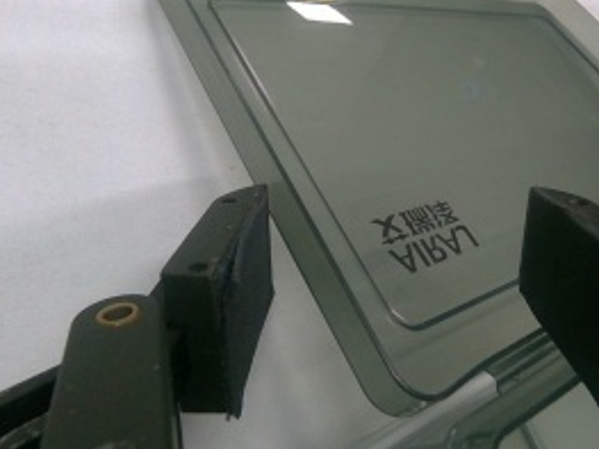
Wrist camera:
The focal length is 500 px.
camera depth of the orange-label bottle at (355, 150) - No orange-label bottle visible
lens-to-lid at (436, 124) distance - 16.0 centimetres
